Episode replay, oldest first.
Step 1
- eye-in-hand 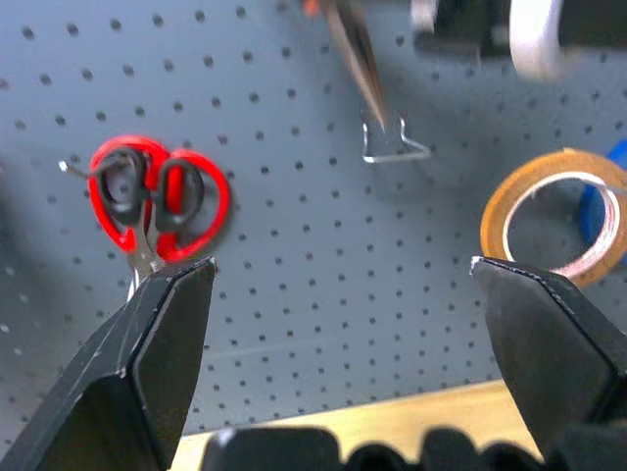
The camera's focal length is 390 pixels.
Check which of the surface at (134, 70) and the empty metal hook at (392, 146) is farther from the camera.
The empty metal hook at (392, 146)
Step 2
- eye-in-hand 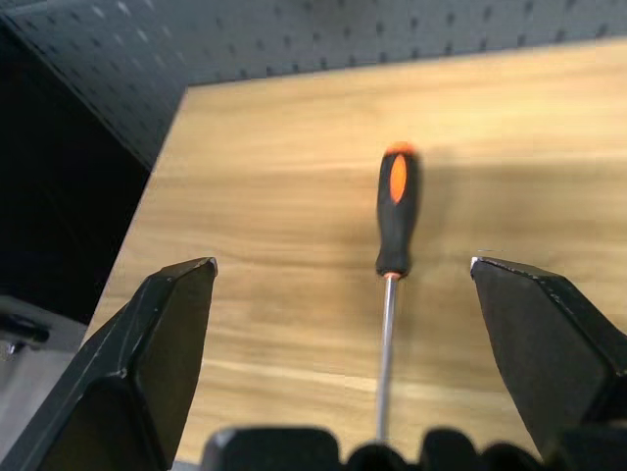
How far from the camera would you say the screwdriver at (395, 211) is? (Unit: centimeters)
22.2 cm
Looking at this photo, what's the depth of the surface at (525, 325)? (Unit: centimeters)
8.1 cm
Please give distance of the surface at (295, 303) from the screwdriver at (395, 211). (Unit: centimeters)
8.4 cm
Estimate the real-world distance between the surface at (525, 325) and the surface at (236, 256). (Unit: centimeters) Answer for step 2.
21.7 cm
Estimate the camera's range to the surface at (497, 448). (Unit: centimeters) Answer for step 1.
5.5 cm
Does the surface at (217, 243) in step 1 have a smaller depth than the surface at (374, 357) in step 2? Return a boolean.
False
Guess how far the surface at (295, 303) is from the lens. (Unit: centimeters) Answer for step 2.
24.3 cm
